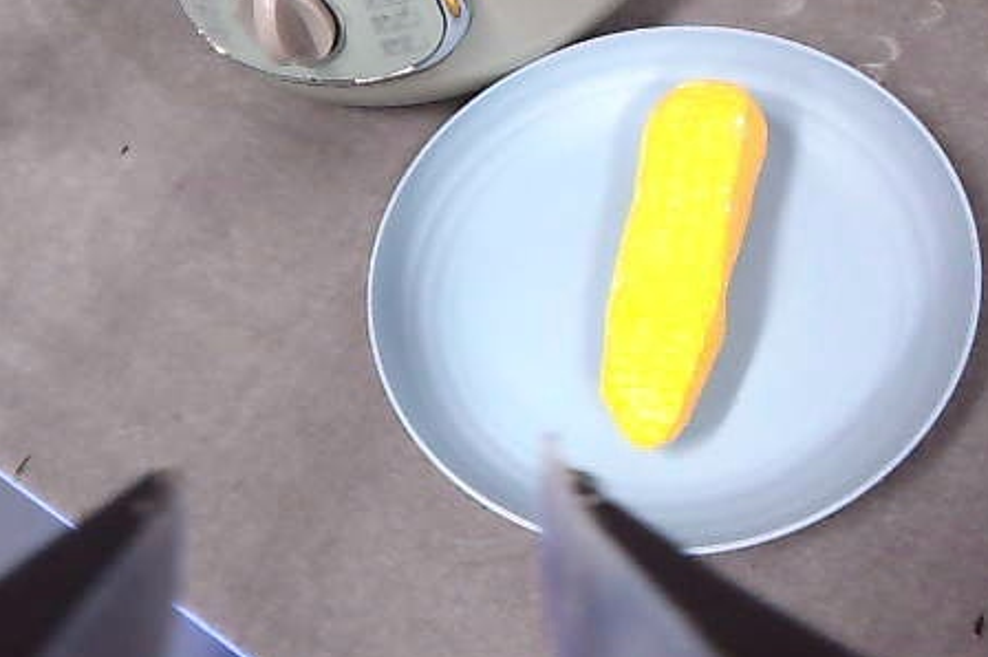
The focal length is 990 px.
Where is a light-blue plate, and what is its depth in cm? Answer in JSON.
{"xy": [856, 287], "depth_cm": 33.3}
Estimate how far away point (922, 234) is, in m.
0.327
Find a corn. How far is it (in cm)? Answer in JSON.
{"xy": [704, 135], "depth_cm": 33.5}
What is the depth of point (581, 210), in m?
0.380
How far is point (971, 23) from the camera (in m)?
0.366
